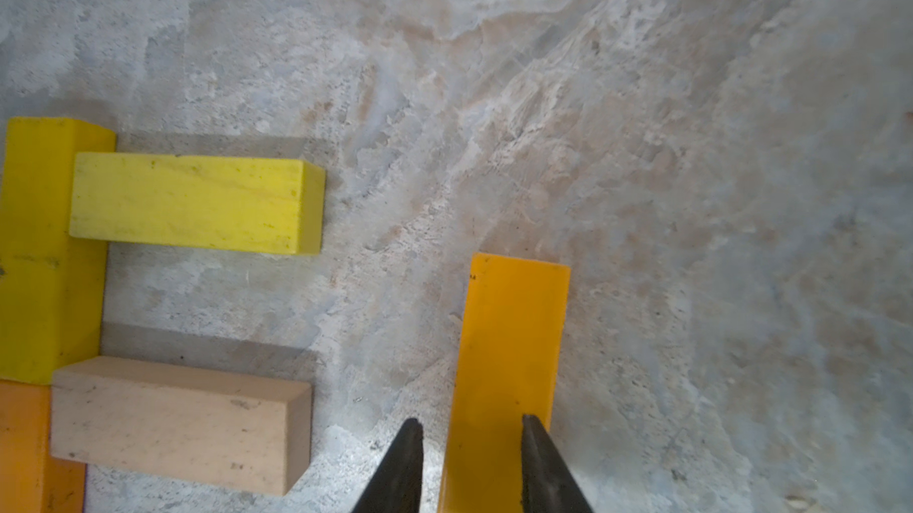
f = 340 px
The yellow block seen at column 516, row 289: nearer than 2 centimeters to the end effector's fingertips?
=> No
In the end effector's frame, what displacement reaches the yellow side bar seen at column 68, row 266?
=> Left 14.8 centimeters, then up 2.4 centimeters, then forward 4.4 centimeters
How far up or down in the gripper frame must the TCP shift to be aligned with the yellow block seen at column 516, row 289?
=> Up 3.1 centimeters
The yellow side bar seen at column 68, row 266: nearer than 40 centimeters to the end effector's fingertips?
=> Yes
